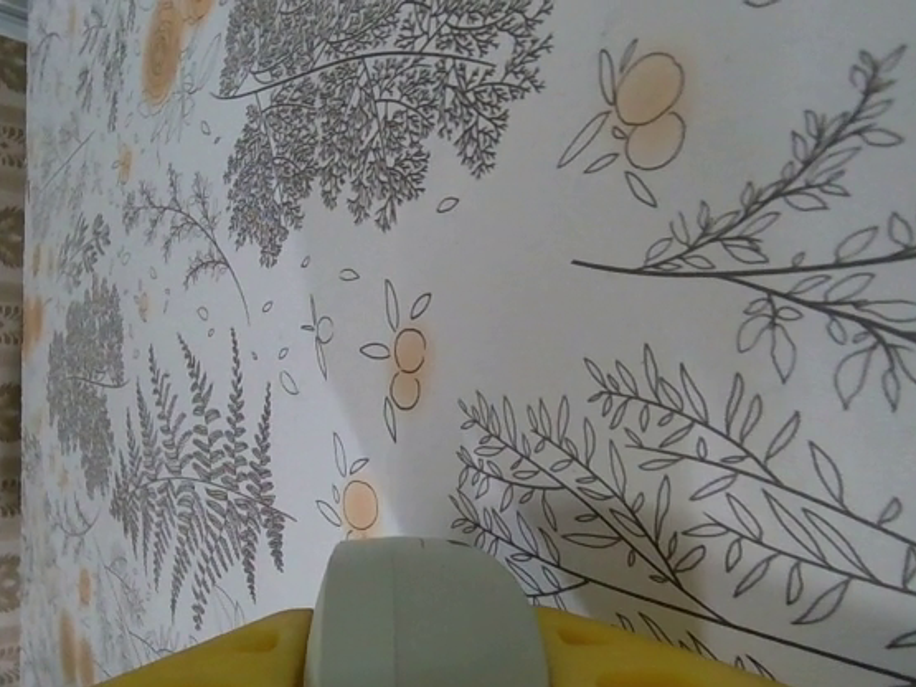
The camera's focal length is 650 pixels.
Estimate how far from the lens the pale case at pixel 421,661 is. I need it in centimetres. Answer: 7.3 cm
